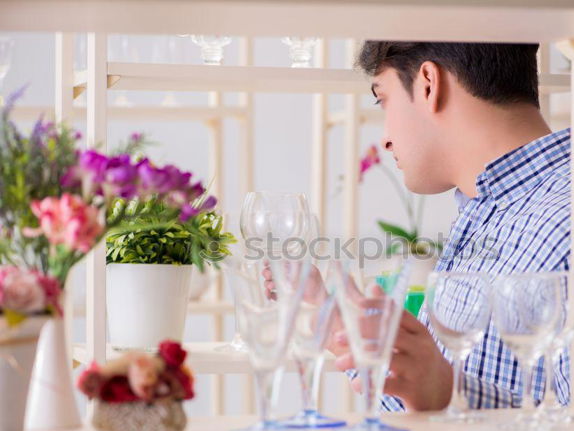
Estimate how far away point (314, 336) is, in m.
2.06
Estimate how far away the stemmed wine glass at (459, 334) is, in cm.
213.2
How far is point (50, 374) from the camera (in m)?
2.10
